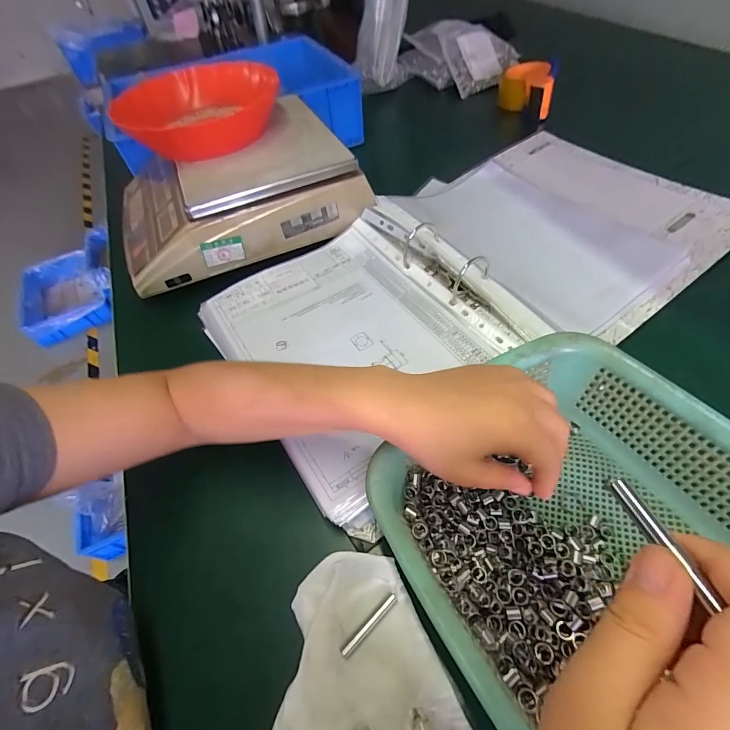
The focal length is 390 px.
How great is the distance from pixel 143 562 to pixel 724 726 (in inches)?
14.41

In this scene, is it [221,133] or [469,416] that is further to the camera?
[221,133]

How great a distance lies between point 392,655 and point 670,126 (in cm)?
141.0

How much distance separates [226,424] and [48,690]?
0.521 ft

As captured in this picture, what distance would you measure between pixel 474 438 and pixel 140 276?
0.418 m

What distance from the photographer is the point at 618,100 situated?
102.7 cm

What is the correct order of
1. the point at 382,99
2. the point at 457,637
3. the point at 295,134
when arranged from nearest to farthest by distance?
the point at 457,637 → the point at 295,134 → the point at 382,99

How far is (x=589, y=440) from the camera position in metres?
0.329

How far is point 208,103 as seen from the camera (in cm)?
54.9

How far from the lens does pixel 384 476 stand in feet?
0.884

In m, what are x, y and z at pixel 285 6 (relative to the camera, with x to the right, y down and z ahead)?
(-0.222, -1.008, 1.096)

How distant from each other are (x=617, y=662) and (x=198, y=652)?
30.9 centimetres

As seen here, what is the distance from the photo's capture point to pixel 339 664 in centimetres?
26.0

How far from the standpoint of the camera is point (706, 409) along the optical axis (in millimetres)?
258

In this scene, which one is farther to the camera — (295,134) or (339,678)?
(295,134)

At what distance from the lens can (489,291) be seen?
429 mm

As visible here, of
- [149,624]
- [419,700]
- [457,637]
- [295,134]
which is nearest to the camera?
[457,637]

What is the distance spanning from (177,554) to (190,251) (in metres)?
0.317

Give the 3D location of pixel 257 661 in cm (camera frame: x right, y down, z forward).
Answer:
(-8.5, 23.5, 30.9)

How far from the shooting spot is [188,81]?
528 millimetres

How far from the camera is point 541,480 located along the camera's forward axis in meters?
0.249

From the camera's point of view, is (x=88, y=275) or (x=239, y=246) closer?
(x=239, y=246)

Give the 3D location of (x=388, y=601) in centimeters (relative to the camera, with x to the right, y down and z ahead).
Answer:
(1.7, 16.9, 27.8)
